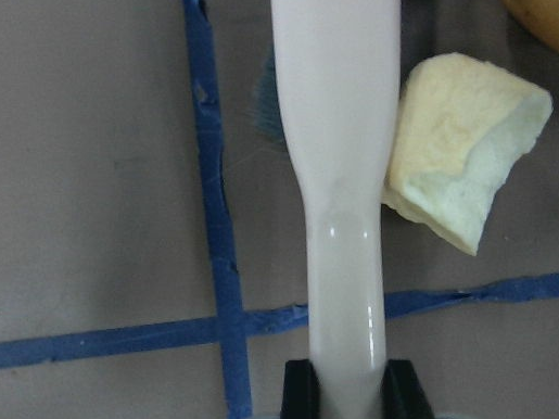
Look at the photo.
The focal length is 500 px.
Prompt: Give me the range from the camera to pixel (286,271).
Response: The estimated depth of pixel (286,271) from the camera is 19.7 centimeters.

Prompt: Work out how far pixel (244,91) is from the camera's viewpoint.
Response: The depth at pixel (244,91) is 20.0 centimeters.

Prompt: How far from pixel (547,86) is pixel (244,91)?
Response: The estimated distance from pixel (547,86) to pixel (244,91) is 12.2 centimeters.

